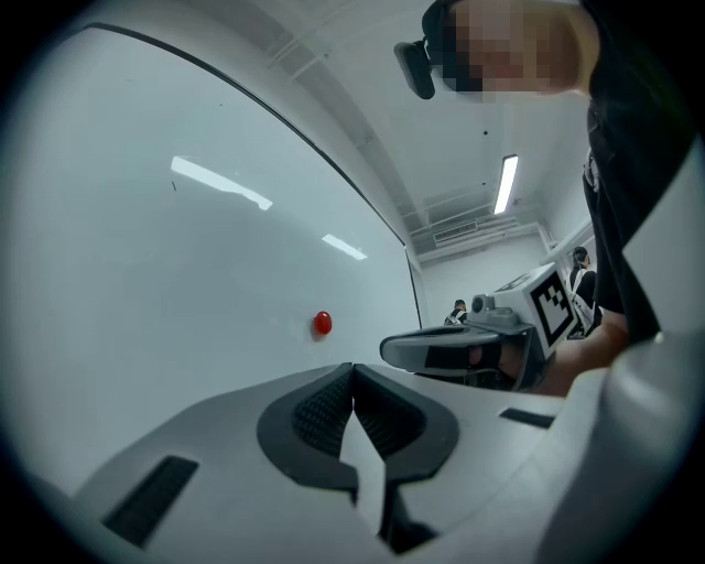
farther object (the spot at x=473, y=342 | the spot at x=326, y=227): spot at x=326, y=227
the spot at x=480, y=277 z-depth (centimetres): 337.8
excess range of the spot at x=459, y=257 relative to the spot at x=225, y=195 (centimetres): 364.1
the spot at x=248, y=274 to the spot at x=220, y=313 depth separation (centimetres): 3.1
